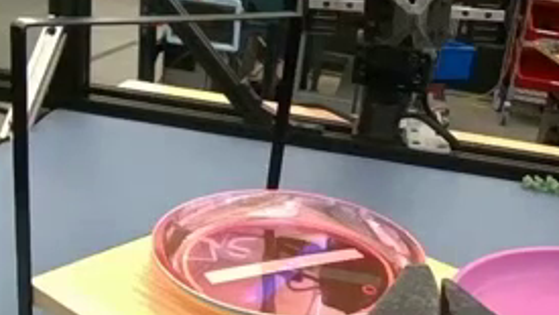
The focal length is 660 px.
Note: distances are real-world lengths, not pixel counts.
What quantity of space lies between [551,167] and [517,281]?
0.469 metres

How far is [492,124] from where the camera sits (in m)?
3.485

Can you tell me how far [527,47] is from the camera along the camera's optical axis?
11.855 feet

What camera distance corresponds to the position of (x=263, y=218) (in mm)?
429

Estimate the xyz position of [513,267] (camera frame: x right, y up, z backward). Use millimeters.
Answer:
(117, -55, -316)

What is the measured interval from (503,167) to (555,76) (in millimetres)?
3014

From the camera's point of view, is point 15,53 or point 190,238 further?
point 190,238

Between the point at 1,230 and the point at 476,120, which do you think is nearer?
the point at 1,230

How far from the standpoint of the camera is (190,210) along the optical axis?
0.408m

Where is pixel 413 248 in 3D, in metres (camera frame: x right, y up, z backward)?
(0.081, -0.055, -0.385)

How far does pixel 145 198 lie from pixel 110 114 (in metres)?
0.233

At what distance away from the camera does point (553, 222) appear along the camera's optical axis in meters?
0.612

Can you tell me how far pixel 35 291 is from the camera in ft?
1.162

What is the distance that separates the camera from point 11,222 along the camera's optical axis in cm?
51.2

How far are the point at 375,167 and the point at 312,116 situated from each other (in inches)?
5.18

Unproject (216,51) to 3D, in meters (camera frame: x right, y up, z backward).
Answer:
(-0.067, 0.118, -0.755)

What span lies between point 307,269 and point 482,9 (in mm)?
326

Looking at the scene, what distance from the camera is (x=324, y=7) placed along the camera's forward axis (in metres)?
0.576

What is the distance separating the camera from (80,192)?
57.5 cm

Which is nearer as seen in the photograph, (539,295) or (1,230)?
(539,295)

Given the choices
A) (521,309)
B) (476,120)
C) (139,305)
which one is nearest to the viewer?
(521,309)

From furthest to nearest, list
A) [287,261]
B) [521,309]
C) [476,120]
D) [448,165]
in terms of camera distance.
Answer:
1. [476,120]
2. [448,165]
3. [287,261]
4. [521,309]

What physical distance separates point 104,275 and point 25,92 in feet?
0.353
